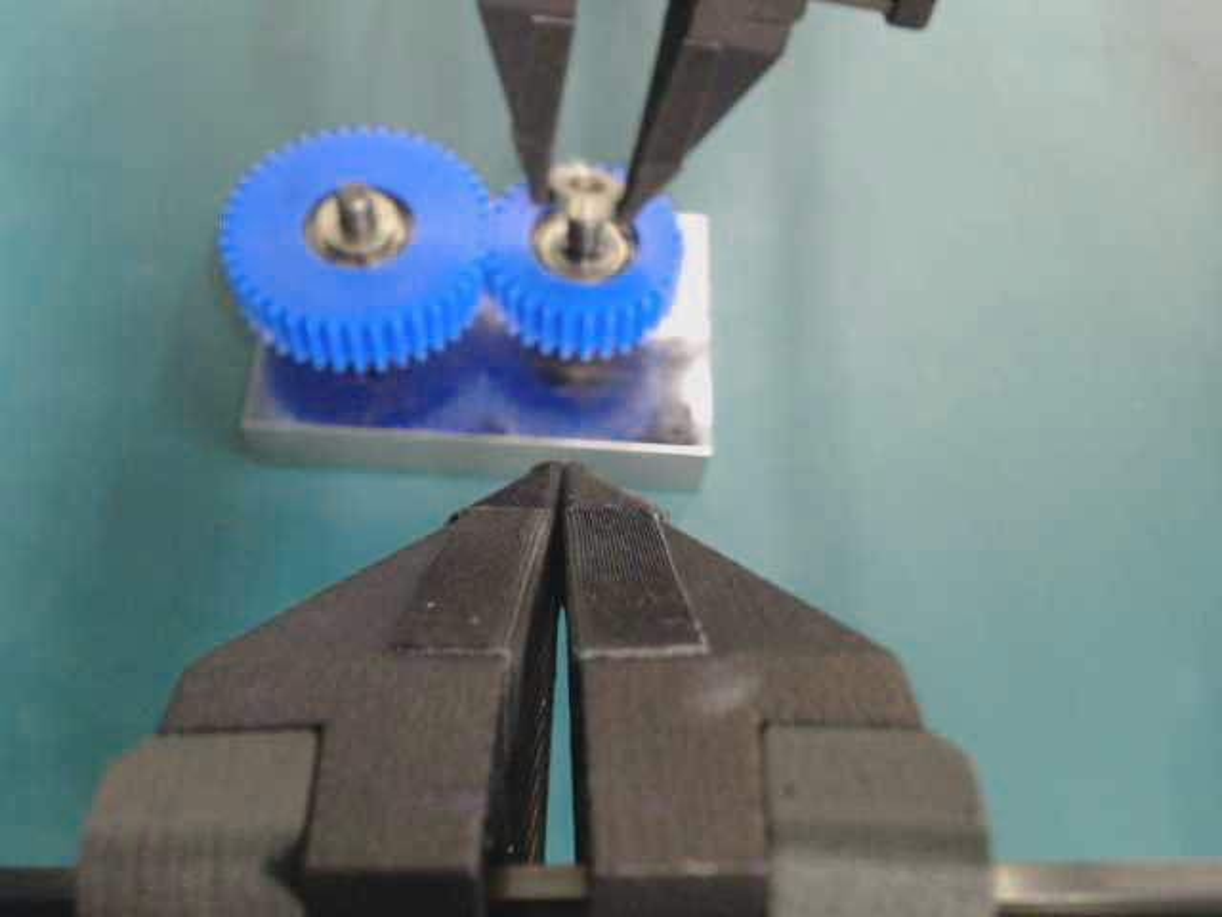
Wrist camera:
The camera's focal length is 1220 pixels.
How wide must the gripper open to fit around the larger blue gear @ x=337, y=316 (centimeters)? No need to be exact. about 8 centimeters
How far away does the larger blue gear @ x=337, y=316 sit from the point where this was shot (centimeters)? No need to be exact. about 35 centimeters
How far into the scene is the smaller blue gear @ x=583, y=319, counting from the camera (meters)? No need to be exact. about 0.36 meters
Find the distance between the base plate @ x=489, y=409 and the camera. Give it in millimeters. about 390 millimeters
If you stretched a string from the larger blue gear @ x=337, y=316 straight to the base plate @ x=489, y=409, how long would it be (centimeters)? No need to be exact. about 6 centimeters
